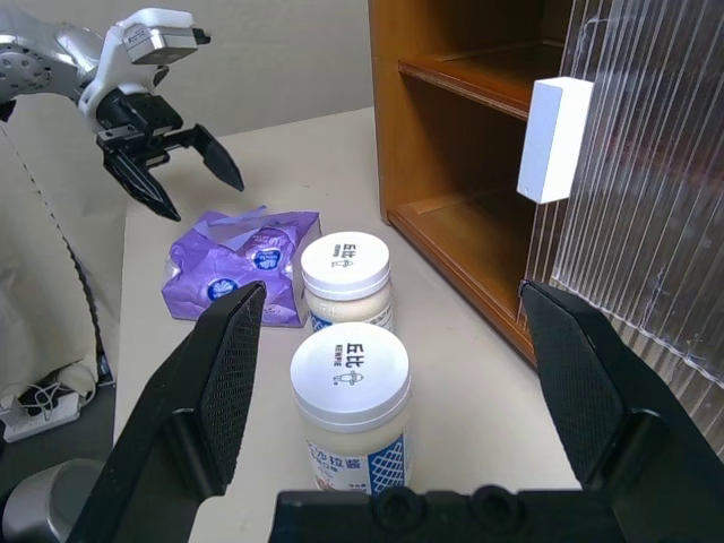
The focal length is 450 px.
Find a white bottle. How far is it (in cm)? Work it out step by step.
Location: (351, 368)
Opposite edges: (299, 409), (409, 407)
Size in pixels = √((409 - 299)² + (409 - 407)²) = 110 px
Physical size ≈ 4.8 cm
Depth = focal length × physical size / size in pixels = 450 × 4.8 / 110 = 19.6 cm
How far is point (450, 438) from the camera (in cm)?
26.5
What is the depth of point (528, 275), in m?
0.281
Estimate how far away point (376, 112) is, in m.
0.398
